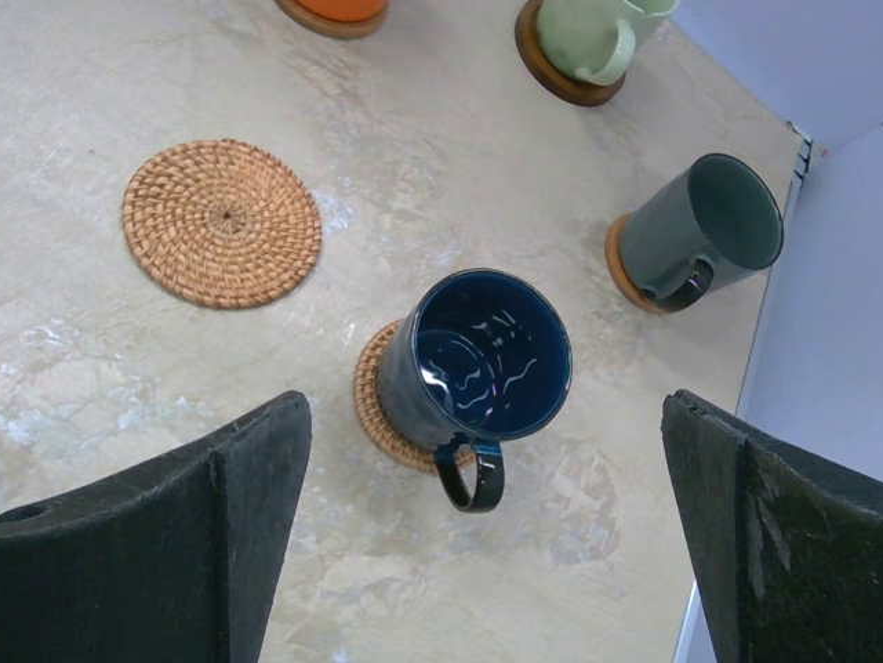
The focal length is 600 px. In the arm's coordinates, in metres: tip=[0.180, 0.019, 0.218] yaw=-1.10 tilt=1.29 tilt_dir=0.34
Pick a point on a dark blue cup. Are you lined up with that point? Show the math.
Dark blue cup: at (475, 369)
Spot straight below the gripper: (335, 495)
Gap right in the picture ≈ 0.078 m
Gap up in the picture ≈ 0.079 m
Picture right, in the arm's axes = (cos(yaw), sin(yaw)) = (cos(-1.10), sin(-1.10)) = (0.454, -0.891)
Picture up, in the arm's axes = (-sin(yaw), cos(yaw)) = (0.891, 0.454)
Move = gap right · picture right + gap up · picture up = 0.078 · (0.454, -0.891) + 0.079 · (0.891, 0.454) = (0.106, -0.034) m
New position = tip + move = (0.180, 0.019) + (0.106, -0.034) = (0.286, -0.015) m
Length of the move = √(0.106² + (-0.034)²) = 0.111 m
Lined up (within 0.02 m)? 0.111 ≥ 0.02, so no
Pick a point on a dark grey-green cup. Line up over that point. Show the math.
Dark grey-green cup: at (678, 227)
Spot straight below the gripper: (335, 495)
Gap right in the picture ≈ 0.201 m
Gap up in the picture ≈ 0.178 m
Picture right, in the arm's axes = (cos(yaw), sin(yaw)) = (cos(-1.10), sin(-1.10)) = (0.454, -0.891)
Picture up, in the arm's axes = (-sin(yaw), cos(yaw)) = (0.891, 0.454)
Move = gap right · picture right + gap up · picture up = 0.201 · (0.454, -0.891) + 0.178 · (0.891, 0.454) = (0.250, -0.098) m
New position = tip + move = (0.180, 0.019) + (0.250, -0.098) = (0.430, -0.079) m
Length of the move = √(0.250² + (-0.098)²) = 0.269 m
Lined up before the move (within 0.02 m)? 0.269 ≥ 0.02, so no
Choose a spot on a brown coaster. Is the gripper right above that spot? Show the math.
Brown coaster: at (224, 228)
Spot straight below the gripper: (335, 495)
Gap right in the picture ≈ -0.079 m
Gap up in the picture ≈ 0.145 m
Picture right, in the arm's axes = (cos(yaw), sin(yaw)) = (cos(-1.10), sin(-1.10)) = (0.454, -0.891)
Picture up, in the arm's axes = (-sin(yaw), cos(yaw)) = (0.891, 0.454)
Move = gap right · picture right + gap up · picture up = -0.079 · (0.454, -0.891) + 0.145 · (0.891, 0.454) = (0.093, 0.136) m
New position = tip + move = (0.180, 0.019) + (0.093, 0.136) = (0.273, 0.155) m
Length of the move = √(0.093² + 0.136²) = 0.165 m
Lined up (within 0.02 m)? 0.165 ≥ 0.02, so no
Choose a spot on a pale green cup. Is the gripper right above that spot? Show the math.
Pale green cup: at (592, 31)
Spot straight below the gripper: (335, 495)
Gap right in the picture ≈ 0.151 m
Gap up in the picture ≈ 0.344 m
Picture right, in the arm's axes = (cos(yaw), sin(yaw)) = (cos(-1.10), sin(-1.10)) = (0.454, -0.891)
Picture up, in the arm's axes = (-sin(yaw), cos(yaw)) = (0.891, 0.454)
Move = gap right · picture right + gap up · picture up = 0.151 · (0.454, -0.891) + 0.344 · (0.891, 0.454) = (0.375, 0.022) m
New position = tip + move = (0.180, 0.019) + (0.375, 0.022) = (0.555, 0.041) m
Length of the move = √(0.375² + 0.022²) = 0.376 m
Lined up (within 0.02 m)? 0.376 ≥ 0.02, so no
